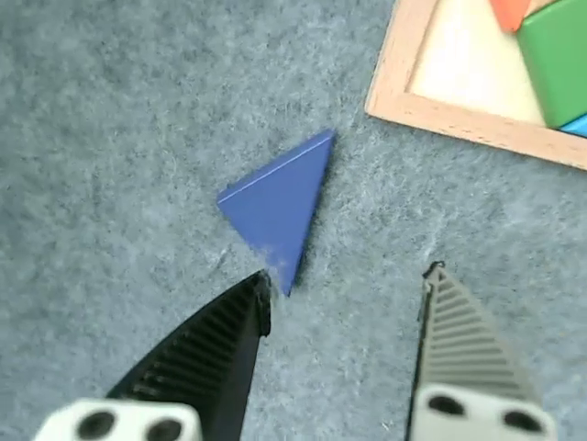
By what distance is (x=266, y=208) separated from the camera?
0.147 metres

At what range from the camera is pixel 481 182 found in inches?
5.91

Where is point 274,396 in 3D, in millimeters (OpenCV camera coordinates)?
(-9, 82, 194)

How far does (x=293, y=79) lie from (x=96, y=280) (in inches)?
4.41

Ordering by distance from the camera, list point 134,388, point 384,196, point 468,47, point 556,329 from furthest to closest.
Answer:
point 556,329 > point 384,196 > point 468,47 > point 134,388

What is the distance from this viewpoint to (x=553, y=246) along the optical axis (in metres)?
0.160

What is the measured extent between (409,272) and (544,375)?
8.4 centimetres

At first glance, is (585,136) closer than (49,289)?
Yes

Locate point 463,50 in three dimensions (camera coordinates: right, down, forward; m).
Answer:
(0.054, -0.053, 0.131)

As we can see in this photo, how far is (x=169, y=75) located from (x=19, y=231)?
0.087 meters

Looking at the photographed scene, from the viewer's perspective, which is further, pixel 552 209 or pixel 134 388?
pixel 552 209

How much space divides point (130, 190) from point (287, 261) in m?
0.064

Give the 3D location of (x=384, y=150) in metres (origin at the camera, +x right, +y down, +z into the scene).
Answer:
(0.032, -0.025, 0.146)

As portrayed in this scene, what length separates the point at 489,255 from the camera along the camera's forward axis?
0.162 metres

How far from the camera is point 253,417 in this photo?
0.200 meters

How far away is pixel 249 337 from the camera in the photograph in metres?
0.111

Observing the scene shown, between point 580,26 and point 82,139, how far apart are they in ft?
0.533

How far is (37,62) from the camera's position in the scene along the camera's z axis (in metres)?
0.137

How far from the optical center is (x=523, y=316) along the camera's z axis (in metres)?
0.173

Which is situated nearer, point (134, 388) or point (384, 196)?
point (134, 388)

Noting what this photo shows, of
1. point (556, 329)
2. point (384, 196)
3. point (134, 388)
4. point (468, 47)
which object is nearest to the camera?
point (134, 388)

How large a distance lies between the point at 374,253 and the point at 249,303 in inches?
2.56

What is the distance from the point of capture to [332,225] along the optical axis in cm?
15.9
